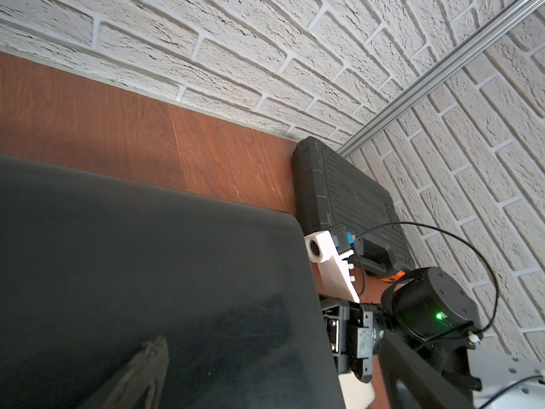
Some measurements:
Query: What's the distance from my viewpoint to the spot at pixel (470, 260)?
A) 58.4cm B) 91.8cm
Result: A
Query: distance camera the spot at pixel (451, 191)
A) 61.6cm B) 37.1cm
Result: A
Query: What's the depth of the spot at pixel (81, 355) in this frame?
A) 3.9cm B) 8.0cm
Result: B
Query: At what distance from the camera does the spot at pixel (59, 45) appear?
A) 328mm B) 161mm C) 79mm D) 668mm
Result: A
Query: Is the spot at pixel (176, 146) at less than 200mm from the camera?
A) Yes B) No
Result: B
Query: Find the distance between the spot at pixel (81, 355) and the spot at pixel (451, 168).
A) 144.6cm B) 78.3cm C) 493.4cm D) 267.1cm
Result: B
